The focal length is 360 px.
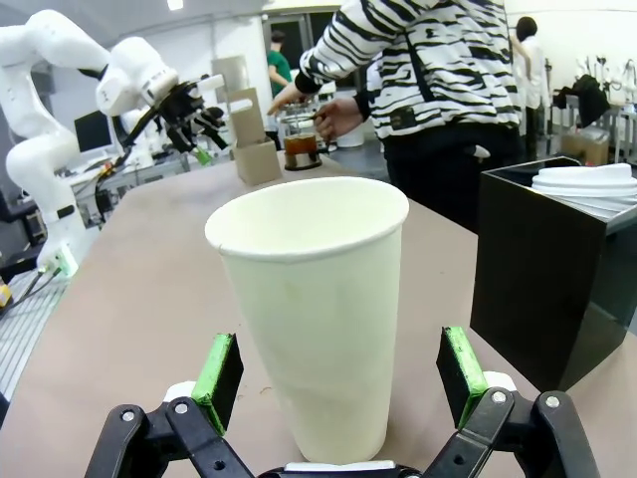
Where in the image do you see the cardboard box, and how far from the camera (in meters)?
(253, 157), 0.813 meters

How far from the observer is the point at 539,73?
274.5 centimetres

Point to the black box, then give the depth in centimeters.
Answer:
(542, 268), 20.2 centimeters

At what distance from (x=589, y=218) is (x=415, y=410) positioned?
171mm

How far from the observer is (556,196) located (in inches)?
7.96

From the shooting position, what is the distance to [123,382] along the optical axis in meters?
0.292

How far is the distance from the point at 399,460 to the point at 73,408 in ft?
0.946

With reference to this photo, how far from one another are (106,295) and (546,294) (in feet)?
1.692

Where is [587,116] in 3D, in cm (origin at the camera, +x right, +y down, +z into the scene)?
(308.8, -150.2, 315.2)

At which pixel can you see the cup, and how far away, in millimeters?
(313, 298), 128 millimeters

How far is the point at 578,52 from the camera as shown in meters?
3.853

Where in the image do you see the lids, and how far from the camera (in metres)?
(586, 183), 0.185 metres

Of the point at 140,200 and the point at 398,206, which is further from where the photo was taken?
the point at 140,200

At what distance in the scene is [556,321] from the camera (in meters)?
0.196

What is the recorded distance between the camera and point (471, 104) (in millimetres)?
554

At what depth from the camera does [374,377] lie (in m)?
0.162

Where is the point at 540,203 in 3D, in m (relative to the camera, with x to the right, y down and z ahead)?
(0.135, -0.026, 0.191)

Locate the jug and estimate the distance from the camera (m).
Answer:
(298,145), 0.886 m

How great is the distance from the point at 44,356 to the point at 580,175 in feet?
1.814

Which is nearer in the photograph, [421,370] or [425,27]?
[421,370]

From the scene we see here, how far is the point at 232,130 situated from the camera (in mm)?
860

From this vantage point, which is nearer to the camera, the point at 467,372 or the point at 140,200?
the point at 467,372
